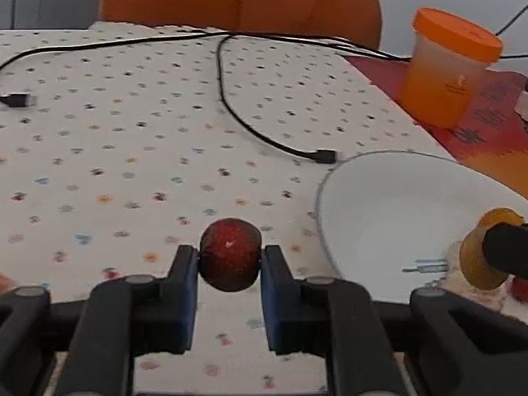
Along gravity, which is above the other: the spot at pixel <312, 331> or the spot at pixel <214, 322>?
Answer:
The spot at pixel <312, 331>
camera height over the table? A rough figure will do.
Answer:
About 20 centimeters
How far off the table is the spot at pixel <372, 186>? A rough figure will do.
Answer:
About 3 centimeters
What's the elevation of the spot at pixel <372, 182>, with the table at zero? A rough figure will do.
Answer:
About 3 centimeters
